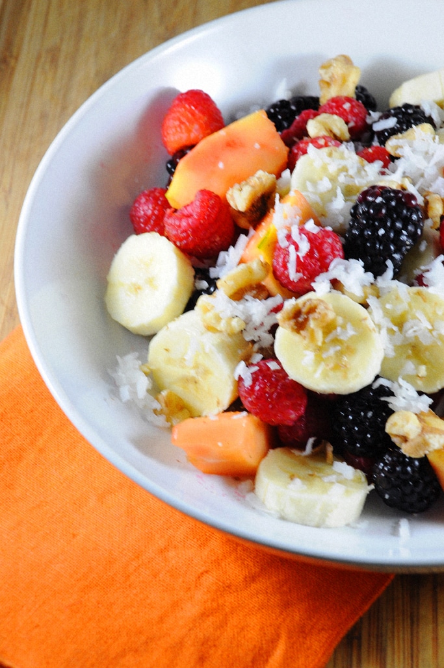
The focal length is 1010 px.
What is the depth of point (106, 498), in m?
0.30
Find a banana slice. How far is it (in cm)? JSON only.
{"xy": [310, 487], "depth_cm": 26.4}
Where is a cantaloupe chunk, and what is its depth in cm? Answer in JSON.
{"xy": [228, 159], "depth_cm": 30.9}
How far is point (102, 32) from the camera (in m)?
0.39
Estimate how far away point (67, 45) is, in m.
0.39
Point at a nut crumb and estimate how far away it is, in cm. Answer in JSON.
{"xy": [337, 78], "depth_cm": 32.2}
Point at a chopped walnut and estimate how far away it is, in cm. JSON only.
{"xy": [252, 198], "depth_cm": 29.4}
